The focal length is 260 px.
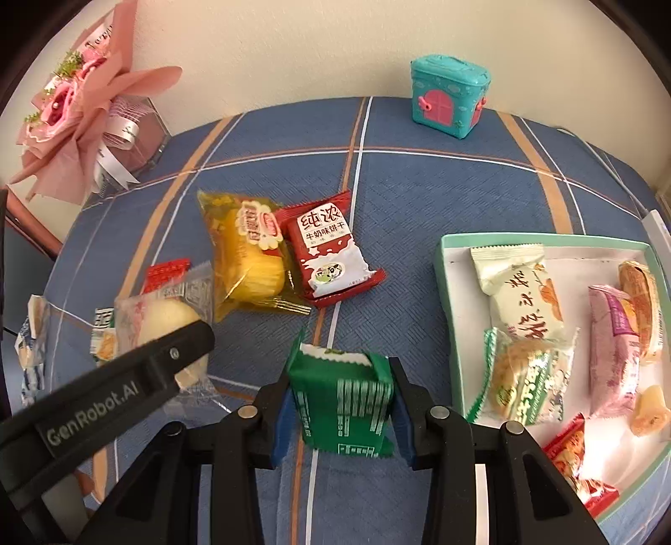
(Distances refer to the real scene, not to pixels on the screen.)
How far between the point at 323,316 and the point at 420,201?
0.405 ft

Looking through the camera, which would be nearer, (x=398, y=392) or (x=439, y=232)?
(x=398, y=392)

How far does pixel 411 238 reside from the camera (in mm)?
185

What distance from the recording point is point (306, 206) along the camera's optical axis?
0.18 meters

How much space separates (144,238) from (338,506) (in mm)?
328

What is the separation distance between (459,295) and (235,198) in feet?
0.57

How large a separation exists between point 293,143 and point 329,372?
26.3 centimetres

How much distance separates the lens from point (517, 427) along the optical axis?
0.199ft

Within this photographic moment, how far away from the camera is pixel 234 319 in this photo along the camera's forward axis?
0.594ft

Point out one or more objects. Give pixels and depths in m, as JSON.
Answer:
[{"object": "mint-rimmed box", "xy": [444, 293], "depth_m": 0.149}, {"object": "green packet", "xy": [344, 403], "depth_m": 0.093}]

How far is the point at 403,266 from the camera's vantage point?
0.18 meters

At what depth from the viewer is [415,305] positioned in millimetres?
167

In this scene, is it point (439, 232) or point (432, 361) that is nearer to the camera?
point (432, 361)

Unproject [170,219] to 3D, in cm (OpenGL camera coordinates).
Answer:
(-19.3, 8.6, -23.9)

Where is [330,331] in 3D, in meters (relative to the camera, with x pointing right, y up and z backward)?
(-0.006, -0.024, -0.168)

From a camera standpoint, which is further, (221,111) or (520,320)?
(221,111)

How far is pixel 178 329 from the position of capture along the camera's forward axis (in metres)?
0.10

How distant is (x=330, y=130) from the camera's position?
0.26 metres
